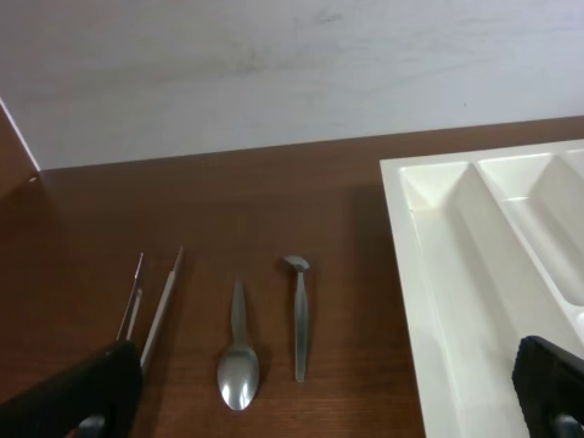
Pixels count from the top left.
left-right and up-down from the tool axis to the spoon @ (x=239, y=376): left: 60 mm; down: 134 mm
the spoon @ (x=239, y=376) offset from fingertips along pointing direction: 117 mm
